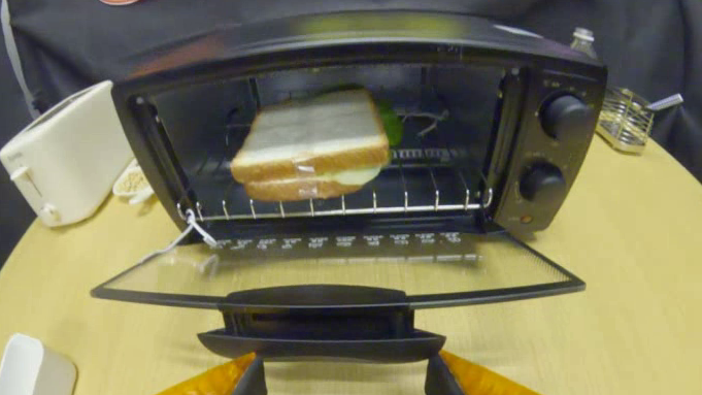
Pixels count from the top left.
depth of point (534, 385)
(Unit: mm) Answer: 166mm.
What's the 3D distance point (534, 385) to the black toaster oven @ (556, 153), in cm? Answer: My estimate is 18.6cm.
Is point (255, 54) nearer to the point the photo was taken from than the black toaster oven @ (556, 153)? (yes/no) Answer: yes
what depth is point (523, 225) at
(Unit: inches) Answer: 9.8in.
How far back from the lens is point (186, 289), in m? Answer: Point (186, 289) sits about 0.254m away.
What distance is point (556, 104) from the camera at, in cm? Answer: It's roughly 16.8cm from the lens.
